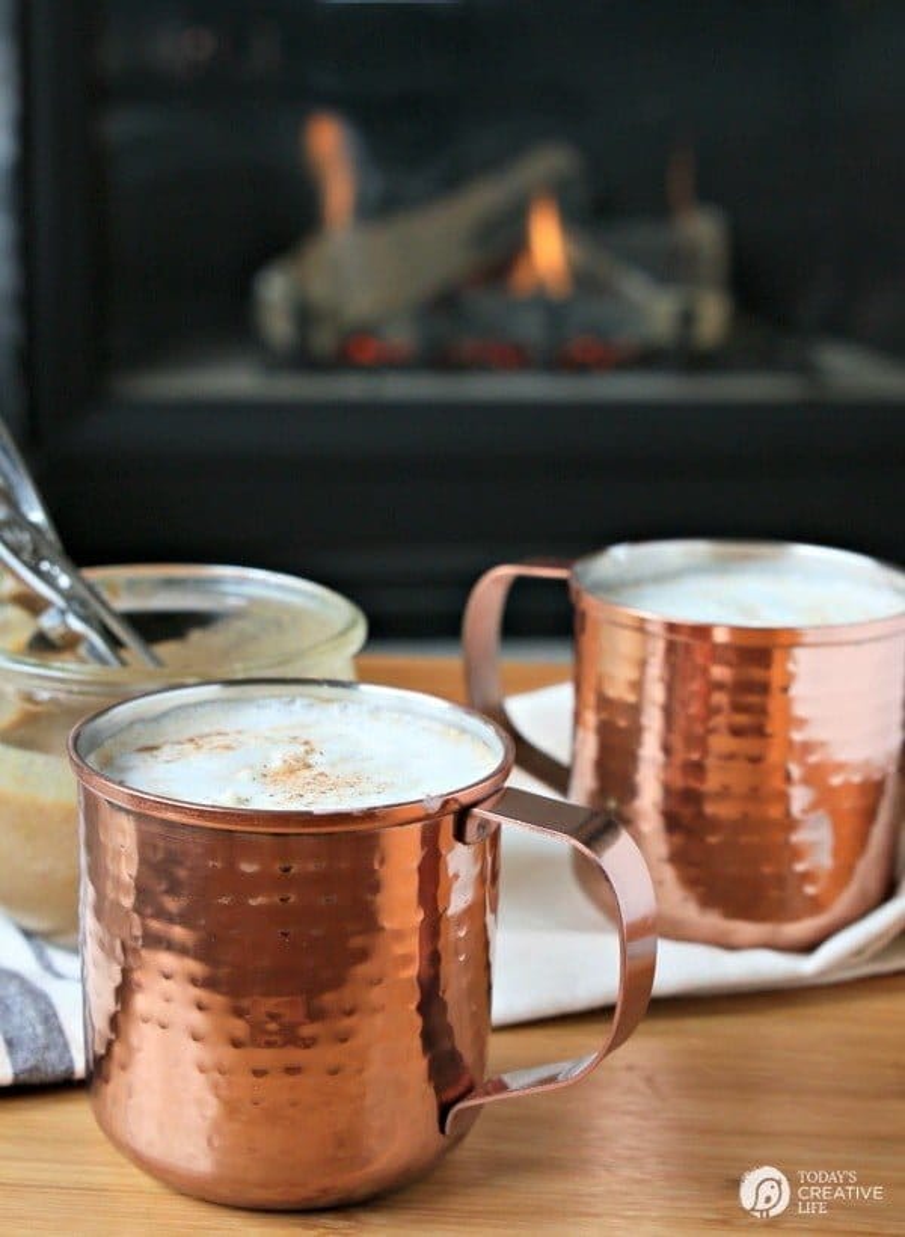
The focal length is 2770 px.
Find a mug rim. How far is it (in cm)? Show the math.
Pixel: (285, 816)
Endpoints: (71, 759), (512, 765)
Size in the image = √((512 − 71)² + (765 − 759)²) = 441 px
True size ≈ 8.7 cm
Depth = focal length × true size / size in the image = 2770 × 8.7 / 441 = 54.6 cm
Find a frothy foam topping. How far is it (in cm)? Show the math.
Pixel: (293, 755)
Endpoints: (94, 752), (498, 758)
Size in the image = √((498 − 94)² + (758 − 752)²) = 404 px
True size ≈ 8.6 cm
Depth = focal length × true size / size in the image = 2770 × 8.6 / 404 = 59.0 cm
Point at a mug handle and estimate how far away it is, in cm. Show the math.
Pixel: (629, 928)
Endpoints: (566, 1085), (584, 807)
Size in the image = √((584 − 566)² + (1085 − 807)²) = 279 px
True size ≈ 5.6 cm
Depth = focal length × true size / size in the image = 2770 × 5.6 / 279 = 55.6 cm
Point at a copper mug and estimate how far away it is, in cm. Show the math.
Pixel: (311, 970)
Endpoints: (89, 1025), (650, 884)
Size in the image = √((650 − 89)² + (1025 − 884)²) = 578 px
True size ≈ 11.6 cm
Depth = focal length × true size / size in the image = 2770 × 11.6 / 578 = 55.6 cm
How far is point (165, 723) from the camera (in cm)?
60.9
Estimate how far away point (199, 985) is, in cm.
55.1
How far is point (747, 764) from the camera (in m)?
0.670
